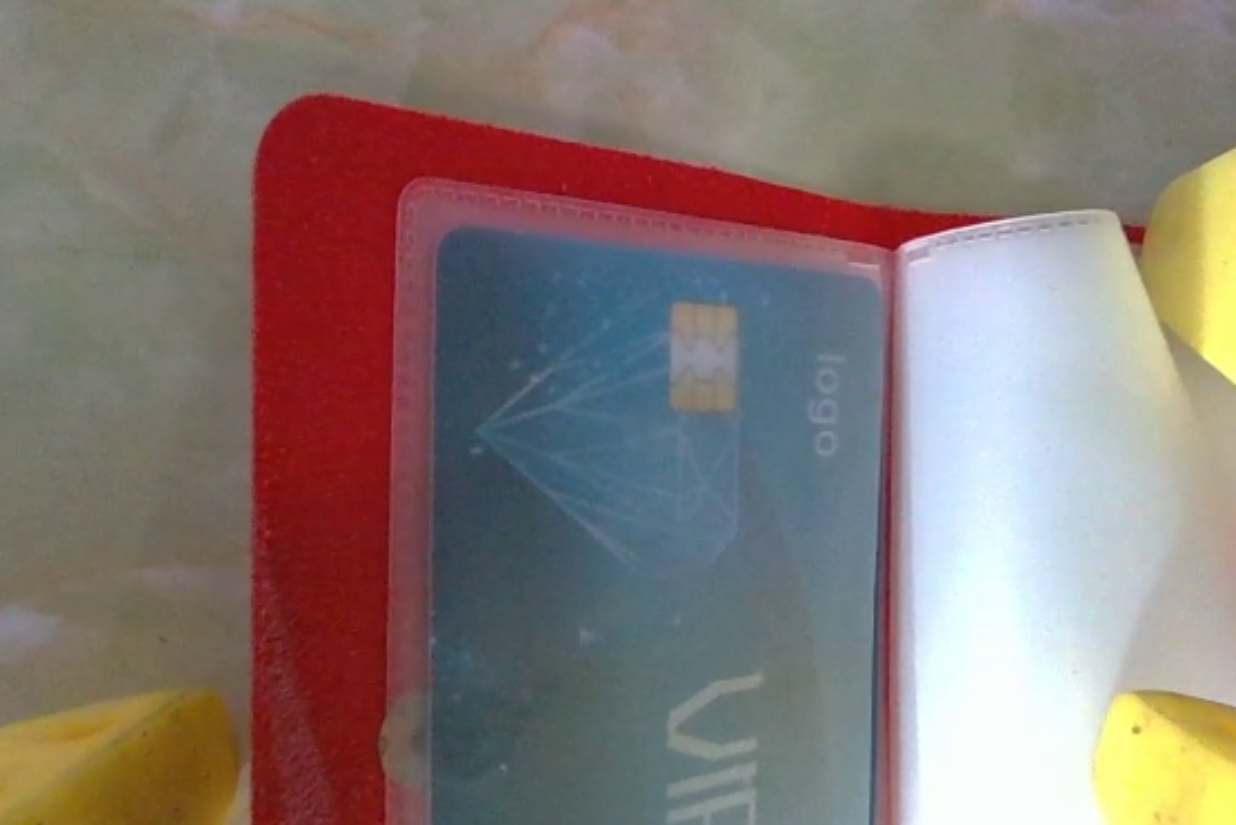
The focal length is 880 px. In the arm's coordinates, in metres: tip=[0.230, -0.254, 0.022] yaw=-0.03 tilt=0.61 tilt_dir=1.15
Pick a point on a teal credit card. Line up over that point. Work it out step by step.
Teal credit card: pixel (652, 588)
Spot straight below the gripper: (661, 681)
Error right in the picture ≈ -0.001 m
Error up in the picture ≈ 0.011 m
Picture right, in the arm's axes = (cos(yaw), sin(yaw)) = (cos(-0.03), sin(-0.03)) = (1.000, -0.030)
Picture up, in the arm's axes = (-sin(yaw), cos(yaw)) = (0.030, 1.000)
Move = error right × picture right + error up × picture up = -0.001 × (1.000, -0.030) + 0.011 × (0.030, 1.000) = (-0.001, 0.011) m
New position = tip + move = (0.230, -0.254) + (-0.001, 0.011) = (0.229, -0.243) m
Distance to move = √((-0.001)² + 0.011²) = 0.011 m
Lined up to begin with (within 0.02 m)? 0.011 < 0.02, so yes
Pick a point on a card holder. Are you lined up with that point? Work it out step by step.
Card holder: pixel (319, 432)
Spot straight below the gripper: (661, 681)
Error right in the picture ≈ -0.034 m
Error up in the picture ≈ 0.027 m
Picture right, in the arm's axes = (cos(yaw), sin(yaw)) = (cos(-0.03), sin(-0.03)) = (1.000, -0.030)
Picture up, in the arm's axes = (-sin(yaw), cos(yaw)) = (0.030, 1.000)
Move = error right × picture right + error up × picture up = -0.034 × (1.000, -0.030) + 0.027 × (0.030, 1.000) = (-0.033, 0.028) m
New position = tip + move = (0.230, -0.254) + (-0.033, 0.028) = (0.197, -0.226) m
Distance to move = √((-0.033)² + 0.028²) = 0.043 m
Lined up (within 0.02 m)? 0.043 ≥ 0.02, so no
